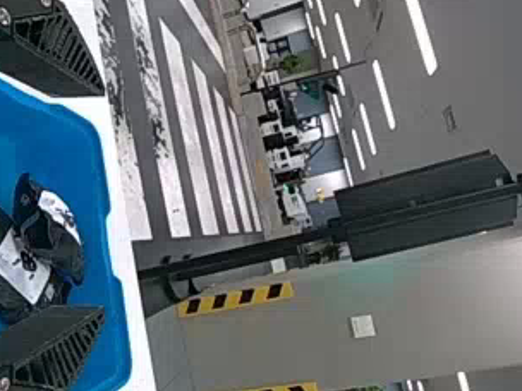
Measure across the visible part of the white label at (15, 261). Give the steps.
Real size ≈ 6.1 cm
Edge pixels: (0, 246), (43, 289)
Apparent size = √((43 - 0)² + (289 - 246)²) = 61 px
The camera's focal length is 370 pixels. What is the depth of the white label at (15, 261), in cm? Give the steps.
Distance = focal length · real size / apparent size = 370 · 6.1 / 61 = 37.0 cm
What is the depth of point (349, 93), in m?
7.903
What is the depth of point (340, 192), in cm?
175.0
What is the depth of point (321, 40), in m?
8.112
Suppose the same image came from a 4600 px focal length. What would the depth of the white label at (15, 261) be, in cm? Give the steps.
Distance = focal length · real size / apparent size = 4600 · 6.1 / 61 = 460.0 cm
